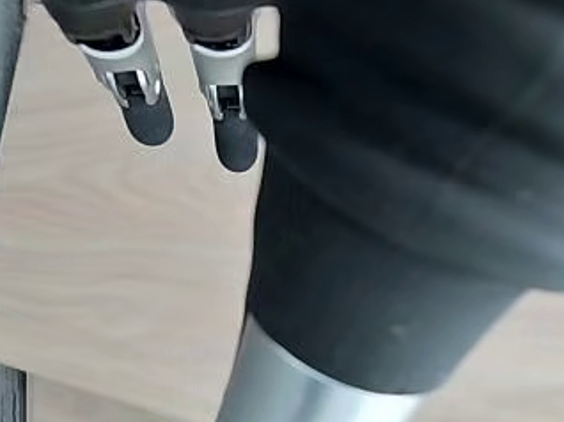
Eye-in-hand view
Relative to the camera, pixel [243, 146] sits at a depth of 18 cm.
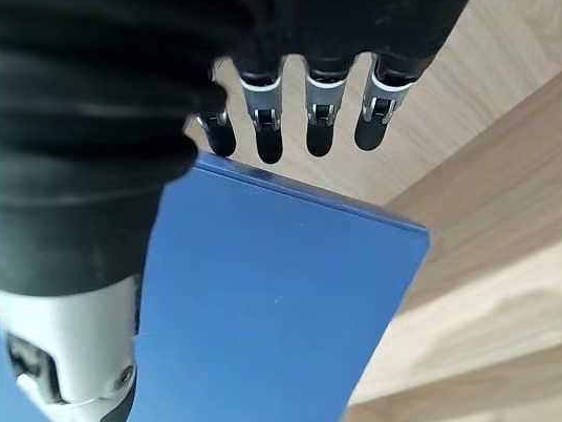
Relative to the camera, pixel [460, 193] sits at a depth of 43 cm.
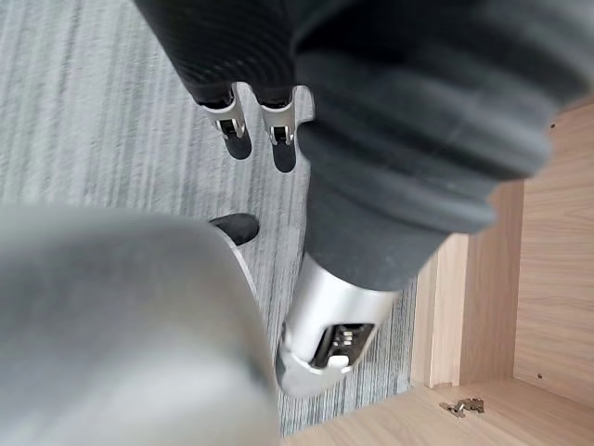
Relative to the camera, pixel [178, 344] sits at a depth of 14 cm.
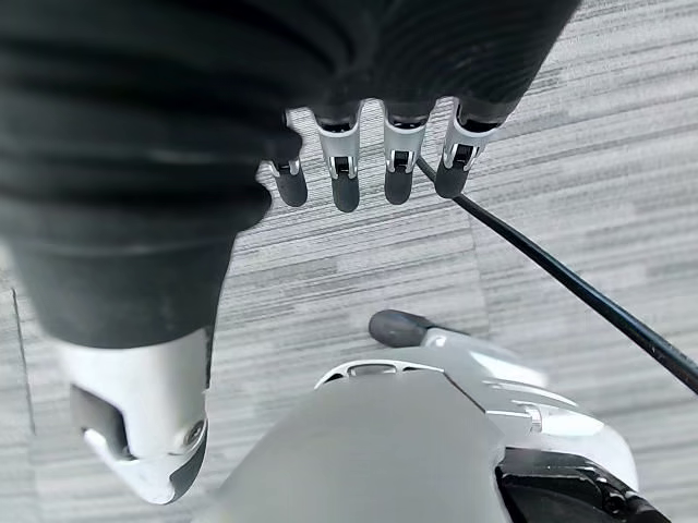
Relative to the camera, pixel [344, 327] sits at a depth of 57 cm.
